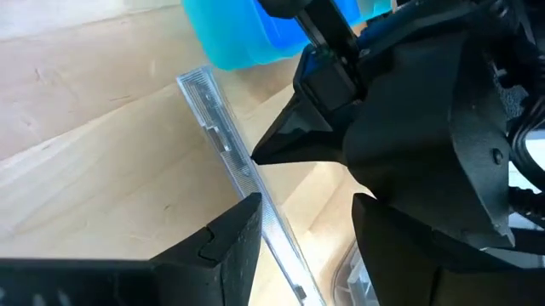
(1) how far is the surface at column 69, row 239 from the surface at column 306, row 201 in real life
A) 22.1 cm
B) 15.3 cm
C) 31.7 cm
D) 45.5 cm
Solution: A
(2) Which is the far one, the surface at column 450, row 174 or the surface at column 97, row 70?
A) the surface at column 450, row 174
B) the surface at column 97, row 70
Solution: B
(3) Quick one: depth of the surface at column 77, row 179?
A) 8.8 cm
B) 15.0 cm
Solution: B
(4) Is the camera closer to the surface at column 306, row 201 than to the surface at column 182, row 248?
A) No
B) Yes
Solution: A
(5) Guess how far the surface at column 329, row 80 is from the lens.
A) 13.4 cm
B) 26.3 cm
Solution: A
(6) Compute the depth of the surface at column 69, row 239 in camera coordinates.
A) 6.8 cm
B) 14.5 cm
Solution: B
